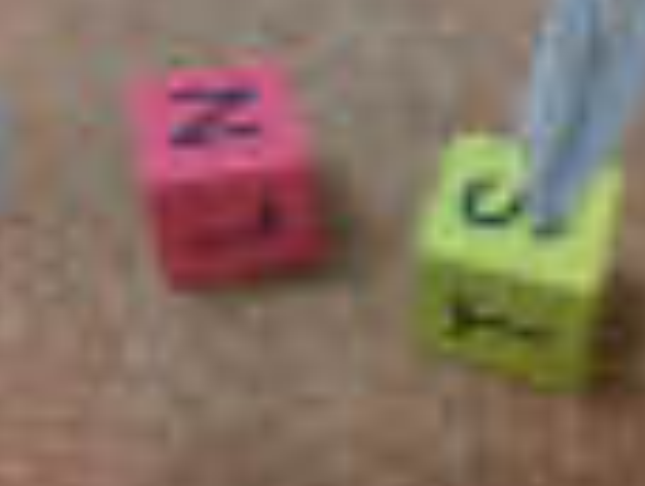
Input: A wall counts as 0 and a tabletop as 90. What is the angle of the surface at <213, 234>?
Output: roughly 1 deg
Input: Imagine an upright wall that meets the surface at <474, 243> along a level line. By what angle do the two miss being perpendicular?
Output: roughly 2 deg
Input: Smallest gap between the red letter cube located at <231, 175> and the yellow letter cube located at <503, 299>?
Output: roughly 24 millimetres
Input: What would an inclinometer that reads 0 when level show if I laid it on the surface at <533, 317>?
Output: roughly 88 deg
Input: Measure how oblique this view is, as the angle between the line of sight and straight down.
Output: roughly 38 deg
